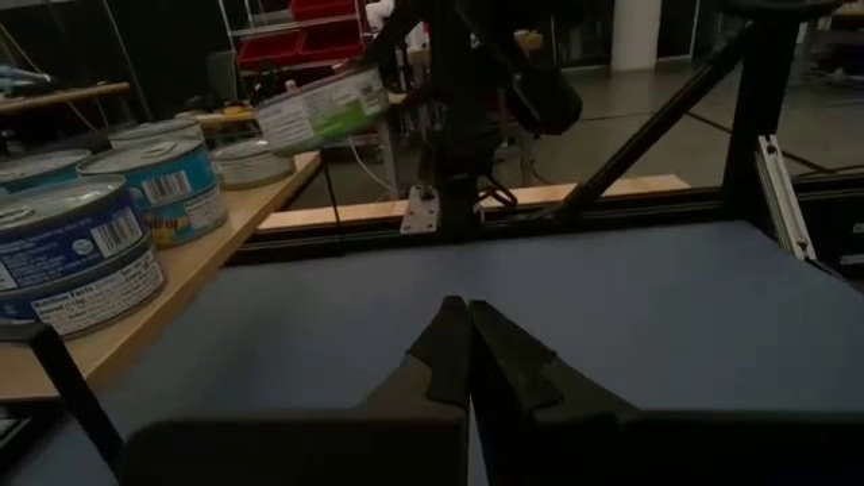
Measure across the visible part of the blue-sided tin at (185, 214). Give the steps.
Physical size: about 2.9 cm
Edge pixels: (181, 201), (194, 238)
Apparent size = sqrt((194 - 181)^2 + (238 - 201)^2) = 39 px
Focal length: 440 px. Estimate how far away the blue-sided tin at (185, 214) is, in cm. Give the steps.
Depth = focal length * physical size / apparent size = 440 * 2.9 / 39 = 32.7 cm
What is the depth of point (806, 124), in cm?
337.7
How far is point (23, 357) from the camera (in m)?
0.216
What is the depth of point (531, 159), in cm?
318.3
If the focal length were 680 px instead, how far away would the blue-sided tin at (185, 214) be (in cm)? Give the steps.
Depth = focal length * physical size / apparent size = 680 * 2.9 / 39 = 50.6 cm
